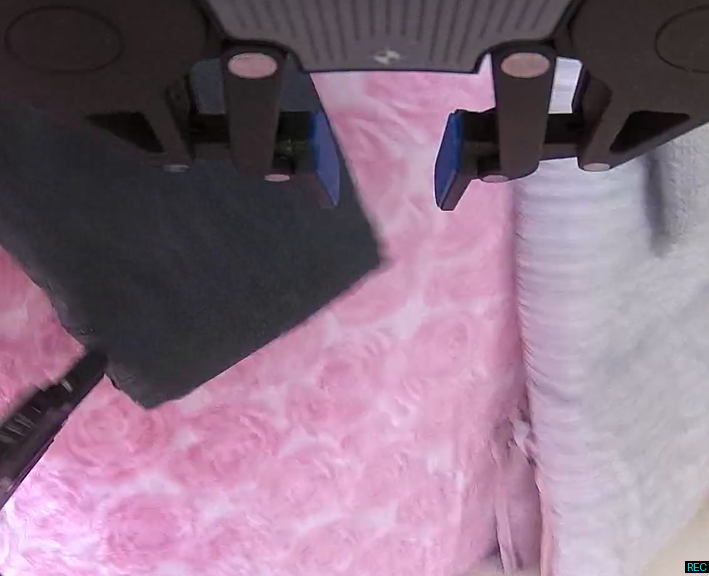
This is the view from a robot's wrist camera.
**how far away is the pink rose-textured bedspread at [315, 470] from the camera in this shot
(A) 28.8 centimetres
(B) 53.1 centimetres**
(B) 53.1 centimetres

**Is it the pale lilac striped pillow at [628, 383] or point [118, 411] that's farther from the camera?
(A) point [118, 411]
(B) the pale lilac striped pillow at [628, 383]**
(B) the pale lilac striped pillow at [628, 383]

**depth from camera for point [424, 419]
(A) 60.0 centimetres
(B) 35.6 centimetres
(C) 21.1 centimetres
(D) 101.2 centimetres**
(A) 60.0 centimetres

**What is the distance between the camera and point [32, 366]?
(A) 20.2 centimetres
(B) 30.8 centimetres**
(B) 30.8 centimetres

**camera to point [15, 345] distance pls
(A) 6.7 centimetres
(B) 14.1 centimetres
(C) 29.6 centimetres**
(C) 29.6 centimetres

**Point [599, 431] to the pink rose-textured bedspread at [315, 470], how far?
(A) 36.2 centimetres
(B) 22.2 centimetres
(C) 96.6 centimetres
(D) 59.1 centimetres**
(A) 36.2 centimetres

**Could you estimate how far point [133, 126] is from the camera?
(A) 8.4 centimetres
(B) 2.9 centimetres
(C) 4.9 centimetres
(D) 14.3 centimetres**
(A) 8.4 centimetres

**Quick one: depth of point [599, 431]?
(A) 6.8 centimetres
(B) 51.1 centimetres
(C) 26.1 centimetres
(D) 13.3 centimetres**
(B) 51.1 centimetres

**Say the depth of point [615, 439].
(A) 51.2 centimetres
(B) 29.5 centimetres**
(A) 51.2 centimetres

